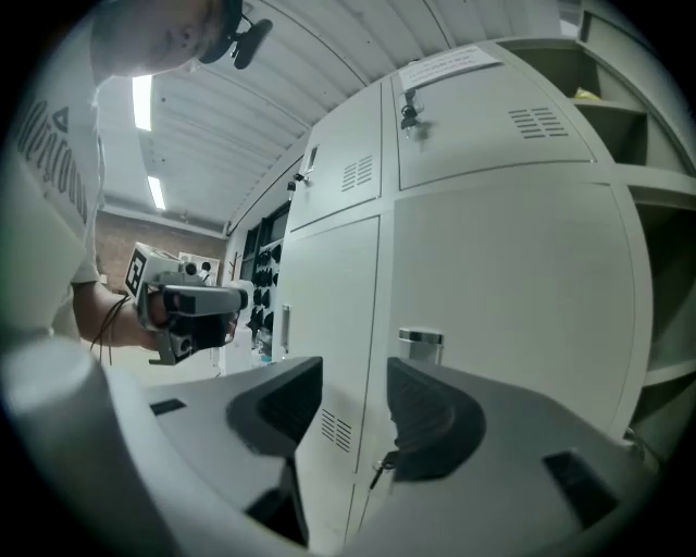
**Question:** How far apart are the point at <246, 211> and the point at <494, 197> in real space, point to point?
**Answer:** 350.1 centimetres.

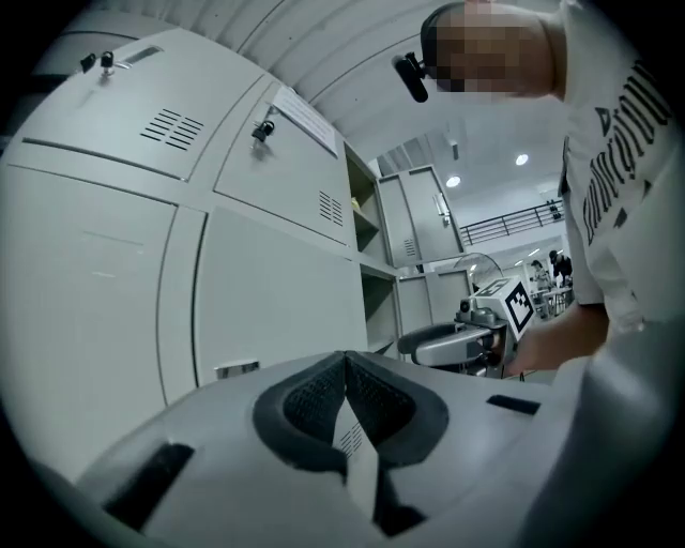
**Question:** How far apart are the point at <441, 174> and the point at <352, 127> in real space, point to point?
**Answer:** 444.9 centimetres.

